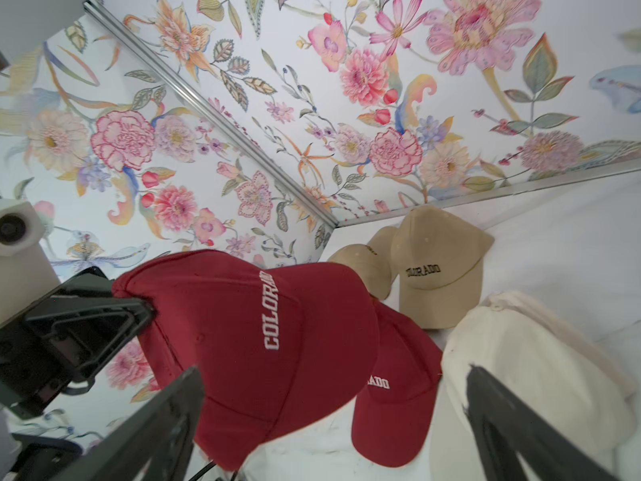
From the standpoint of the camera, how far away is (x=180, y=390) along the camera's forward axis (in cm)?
8.7

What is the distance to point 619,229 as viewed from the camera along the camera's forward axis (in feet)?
1.168

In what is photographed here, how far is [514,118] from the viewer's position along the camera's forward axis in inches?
18.17

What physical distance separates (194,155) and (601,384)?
0.994 m

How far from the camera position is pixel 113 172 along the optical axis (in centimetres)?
76.3

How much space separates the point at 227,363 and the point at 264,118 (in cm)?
73.2

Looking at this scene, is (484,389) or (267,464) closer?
(484,389)

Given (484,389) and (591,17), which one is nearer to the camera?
(484,389)

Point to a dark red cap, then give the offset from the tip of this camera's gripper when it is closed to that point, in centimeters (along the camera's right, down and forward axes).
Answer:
(257, 333), offset (-5.6, 2.2, 12.6)

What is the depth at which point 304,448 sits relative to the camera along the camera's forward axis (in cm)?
57.3

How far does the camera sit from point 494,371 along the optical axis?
29.0 cm

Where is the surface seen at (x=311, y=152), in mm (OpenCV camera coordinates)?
(-24, -250, 811)

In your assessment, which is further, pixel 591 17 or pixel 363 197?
pixel 363 197

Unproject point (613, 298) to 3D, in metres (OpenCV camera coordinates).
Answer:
(0.371, 0.067, 0.323)

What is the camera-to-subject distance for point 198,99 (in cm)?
86.0

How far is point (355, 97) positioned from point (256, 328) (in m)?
0.526

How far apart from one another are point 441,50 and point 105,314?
0.553 metres

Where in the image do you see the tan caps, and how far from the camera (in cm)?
(435, 257), 50.5 cm

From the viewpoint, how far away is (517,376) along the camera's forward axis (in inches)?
10.96
